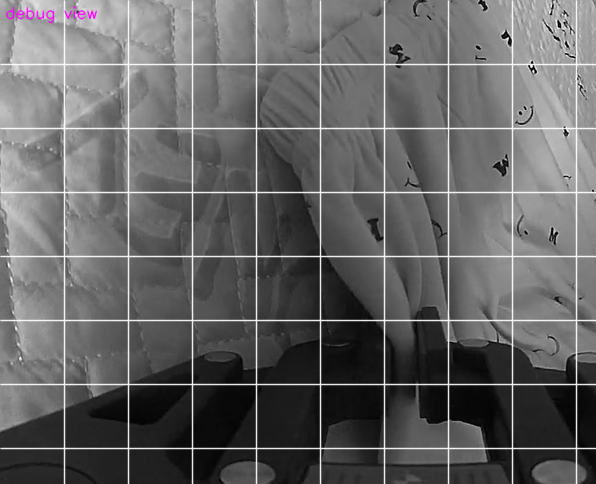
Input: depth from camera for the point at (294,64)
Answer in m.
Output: Approx. 0.154 meters
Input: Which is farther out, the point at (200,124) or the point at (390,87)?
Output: The point at (390,87)
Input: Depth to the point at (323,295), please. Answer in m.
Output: Approx. 0.159 meters
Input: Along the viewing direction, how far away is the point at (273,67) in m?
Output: Approx. 0.164 meters
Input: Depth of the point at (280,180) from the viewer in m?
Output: Approx. 0.156 meters
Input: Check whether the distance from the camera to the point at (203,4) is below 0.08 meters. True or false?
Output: False
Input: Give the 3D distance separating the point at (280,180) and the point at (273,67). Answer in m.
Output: Approx. 0.038 meters
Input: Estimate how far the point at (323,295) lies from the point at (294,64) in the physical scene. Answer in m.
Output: Approx. 0.070 meters
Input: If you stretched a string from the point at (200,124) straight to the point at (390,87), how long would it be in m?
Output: Approx. 0.077 meters
